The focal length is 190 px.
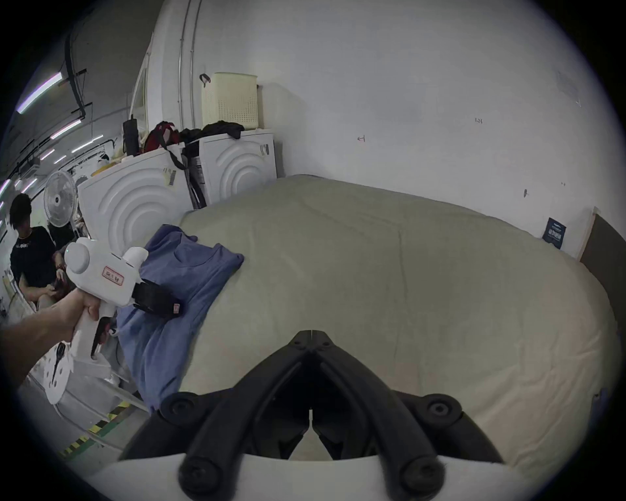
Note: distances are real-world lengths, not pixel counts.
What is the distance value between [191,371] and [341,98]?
4.316 feet

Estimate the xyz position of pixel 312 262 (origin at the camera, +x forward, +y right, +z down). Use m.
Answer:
(0.385, -0.002, 0.025)

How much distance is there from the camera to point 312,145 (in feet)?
3.75

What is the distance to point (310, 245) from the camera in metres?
0.44

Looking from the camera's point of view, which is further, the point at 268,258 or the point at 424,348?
the point at 268,258

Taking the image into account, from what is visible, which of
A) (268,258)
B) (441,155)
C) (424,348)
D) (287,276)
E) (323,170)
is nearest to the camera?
(424,348)

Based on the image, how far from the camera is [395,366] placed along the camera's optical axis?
0.636 ft

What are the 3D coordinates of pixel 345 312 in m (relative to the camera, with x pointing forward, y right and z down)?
(0.278, 0.051, 0.096)

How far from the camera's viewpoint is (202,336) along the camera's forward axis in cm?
24.2

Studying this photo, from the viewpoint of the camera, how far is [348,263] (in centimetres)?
37.7

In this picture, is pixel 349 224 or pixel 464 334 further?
pixel 349 224

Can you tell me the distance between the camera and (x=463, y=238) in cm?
45.0

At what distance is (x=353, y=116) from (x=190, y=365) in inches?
48.99

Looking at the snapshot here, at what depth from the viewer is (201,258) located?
0.41 metres

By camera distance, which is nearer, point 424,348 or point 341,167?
point 424,348

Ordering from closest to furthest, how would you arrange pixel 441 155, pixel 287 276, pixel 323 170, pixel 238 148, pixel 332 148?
1. pixel 287 276
2. pixel 441 155
3. pixel 238 148
4. pixel 332 148
5. pixel 323 170

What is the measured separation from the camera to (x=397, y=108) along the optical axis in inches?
28.76

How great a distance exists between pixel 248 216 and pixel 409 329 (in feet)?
1.91

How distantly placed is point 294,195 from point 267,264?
1.565 ft

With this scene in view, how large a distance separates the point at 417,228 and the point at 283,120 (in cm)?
123.1

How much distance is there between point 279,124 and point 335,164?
0.57 m

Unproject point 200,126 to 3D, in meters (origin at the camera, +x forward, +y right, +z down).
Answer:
(1.301, -1.062, -1.174)

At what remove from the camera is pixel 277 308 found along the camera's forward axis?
0.952 feet
